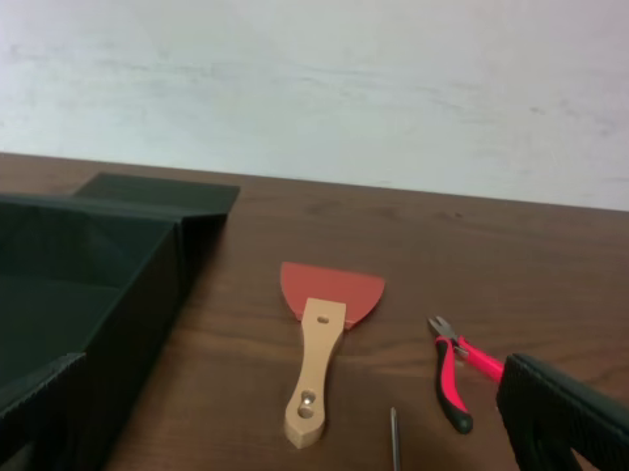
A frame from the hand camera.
Measured from the fingertips, the red pliers is 277 millimeters away.
